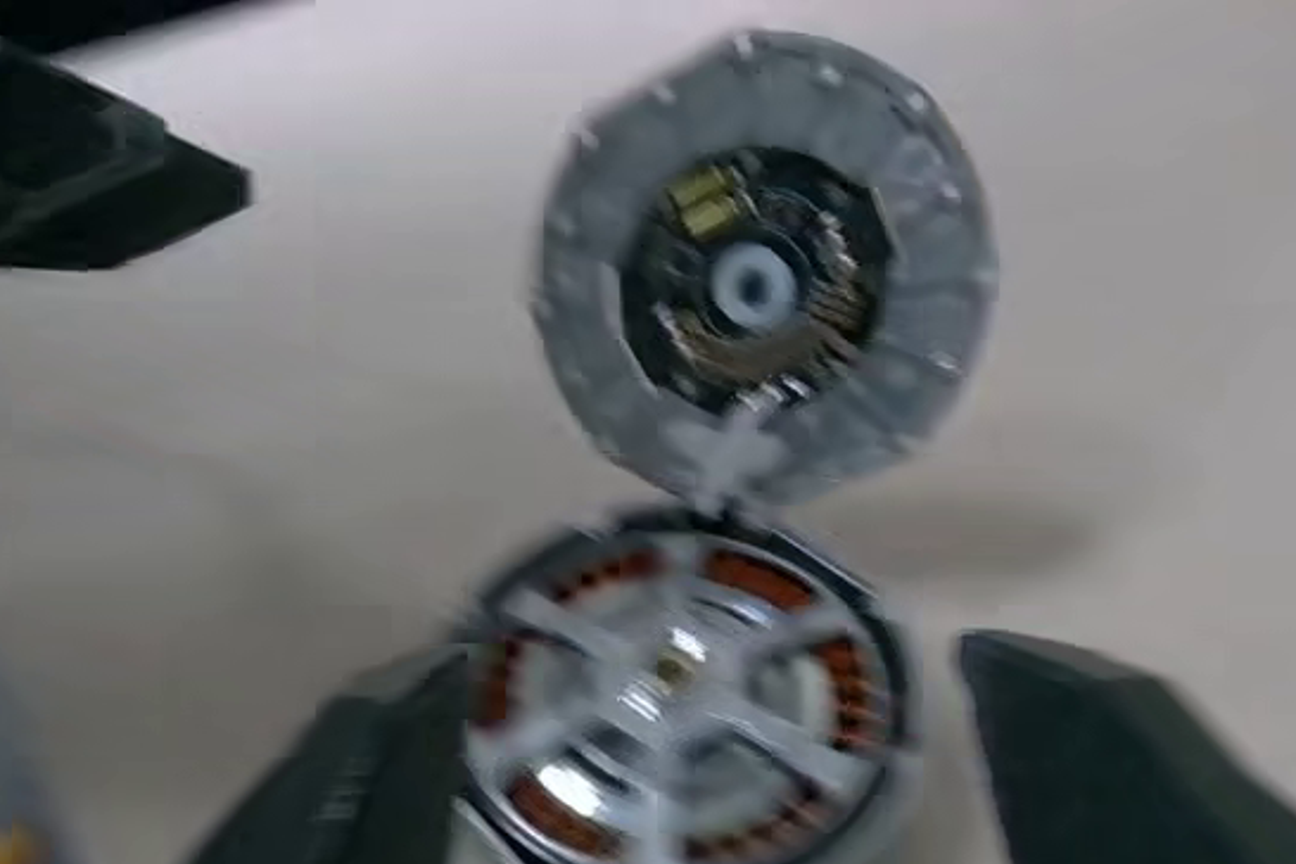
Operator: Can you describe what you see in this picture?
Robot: Your dark gripper fingers are around a round motor-like part with copper windings, and a round grey part with exposed electronics sits next to it on a pale surface.
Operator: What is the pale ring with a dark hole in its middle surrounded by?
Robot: Exposed electronic components
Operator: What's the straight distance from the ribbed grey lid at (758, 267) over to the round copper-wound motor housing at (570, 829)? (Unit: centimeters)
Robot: It comes to 11.5cm.
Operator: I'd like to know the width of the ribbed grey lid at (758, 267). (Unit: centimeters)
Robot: 9.0cm or so.
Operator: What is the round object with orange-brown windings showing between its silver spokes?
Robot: It looks like an open electric motor with copper windings.
